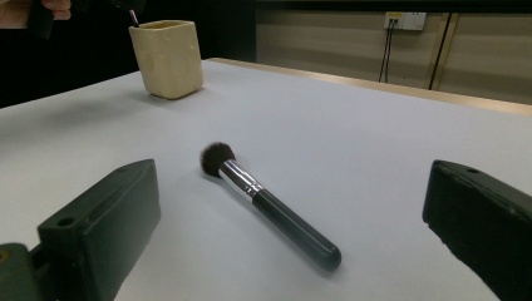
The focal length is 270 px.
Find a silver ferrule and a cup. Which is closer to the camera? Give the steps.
Silver ferrule: pixel (239, 178), depth ≈ 23.3 cm
Cup: pixel (163, 39), depth ≈ 39.1 cm
Depths: 23.3 < 39.1
Closer to the camera: silver ferrule
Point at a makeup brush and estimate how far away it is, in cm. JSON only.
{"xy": [220, 166], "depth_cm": 25.2}
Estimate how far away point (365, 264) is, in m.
0.18
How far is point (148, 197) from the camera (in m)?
0.08
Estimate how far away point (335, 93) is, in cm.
43.2
